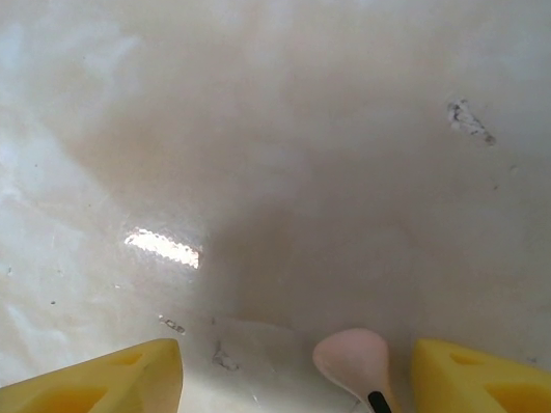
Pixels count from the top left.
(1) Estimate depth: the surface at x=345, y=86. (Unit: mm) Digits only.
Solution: 85
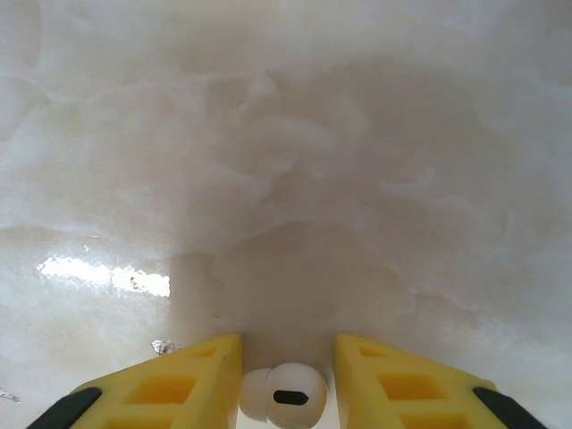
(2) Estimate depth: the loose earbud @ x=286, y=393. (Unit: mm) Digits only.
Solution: 87
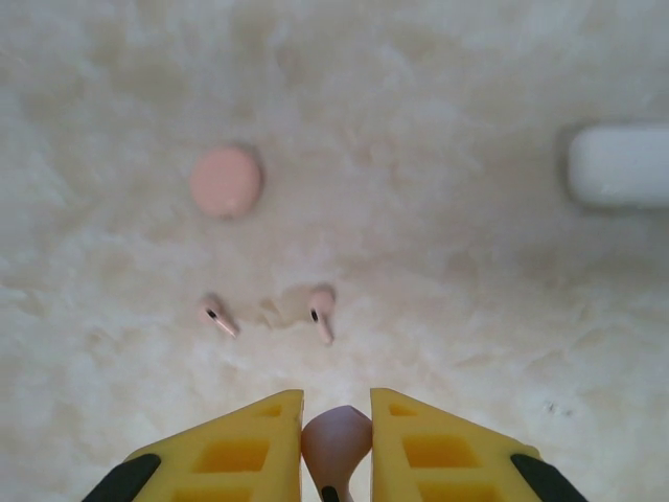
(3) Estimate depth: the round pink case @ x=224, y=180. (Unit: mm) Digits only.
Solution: 271
